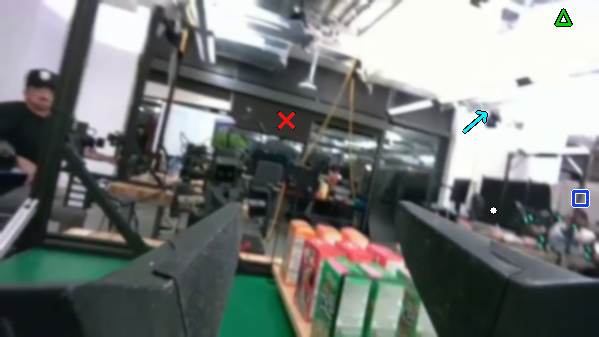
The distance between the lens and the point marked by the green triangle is 2.47 meters.
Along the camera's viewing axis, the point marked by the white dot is 3.46 meters out.
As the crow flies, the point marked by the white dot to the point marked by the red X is 2.79 meters.
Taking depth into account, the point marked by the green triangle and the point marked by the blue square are 1.62 meters apart.
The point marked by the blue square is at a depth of 2.79 meters.
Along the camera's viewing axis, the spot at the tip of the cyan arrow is 4.25 meters out.
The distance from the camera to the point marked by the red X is 4.30 meters.
